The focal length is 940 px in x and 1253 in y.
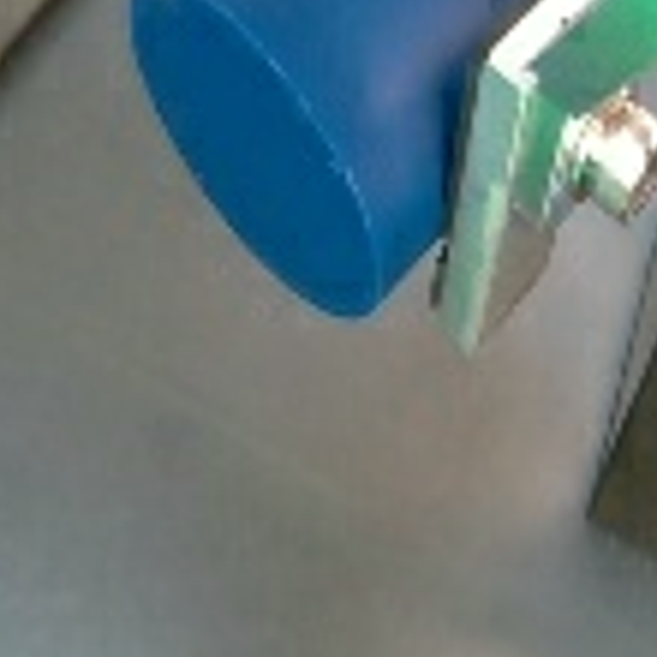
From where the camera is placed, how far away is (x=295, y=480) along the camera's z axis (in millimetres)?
242

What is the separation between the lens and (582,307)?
0.895ft

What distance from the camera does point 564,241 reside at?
283 mm

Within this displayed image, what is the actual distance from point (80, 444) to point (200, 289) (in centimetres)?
4.9

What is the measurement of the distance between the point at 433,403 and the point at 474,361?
0.017 meters

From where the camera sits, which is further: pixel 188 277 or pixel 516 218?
pixel 188 277

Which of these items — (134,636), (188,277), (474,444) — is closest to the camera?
(134,636)

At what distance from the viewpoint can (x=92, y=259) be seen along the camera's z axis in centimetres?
27.1

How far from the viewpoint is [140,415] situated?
248 mm

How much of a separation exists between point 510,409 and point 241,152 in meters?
0.134

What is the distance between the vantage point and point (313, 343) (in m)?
0.261

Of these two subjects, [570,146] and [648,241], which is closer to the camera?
[570,146]

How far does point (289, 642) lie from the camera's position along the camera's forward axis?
222 mm

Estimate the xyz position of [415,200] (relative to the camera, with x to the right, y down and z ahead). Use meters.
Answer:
(0.012, -0.014, 0.133)

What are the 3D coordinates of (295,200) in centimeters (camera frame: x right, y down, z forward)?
(-0.5, -1.4, 13.8)

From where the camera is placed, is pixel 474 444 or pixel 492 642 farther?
pixel 474 444

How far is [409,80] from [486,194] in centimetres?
1.7

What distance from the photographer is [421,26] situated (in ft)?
0.435

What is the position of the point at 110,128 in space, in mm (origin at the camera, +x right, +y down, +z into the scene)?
(-70, -48, 295)

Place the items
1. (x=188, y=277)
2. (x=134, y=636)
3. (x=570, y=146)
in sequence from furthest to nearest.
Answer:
(x=188, y=277) → (x=134, y=636) → (x=570, y=146)

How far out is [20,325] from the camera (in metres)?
0.259

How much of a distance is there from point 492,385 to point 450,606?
0.052 m

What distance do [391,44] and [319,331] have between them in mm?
136
